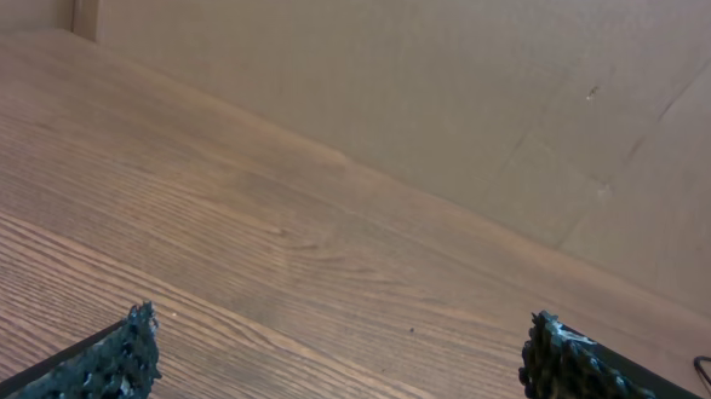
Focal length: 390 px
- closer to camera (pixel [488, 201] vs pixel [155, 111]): pixel [155, 111]
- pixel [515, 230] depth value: 63 centimetres
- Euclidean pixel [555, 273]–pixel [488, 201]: 14 centimetres
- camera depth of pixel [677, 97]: 52 centimetres
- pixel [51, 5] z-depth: 57 centimetres
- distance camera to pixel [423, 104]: 57 centimetres
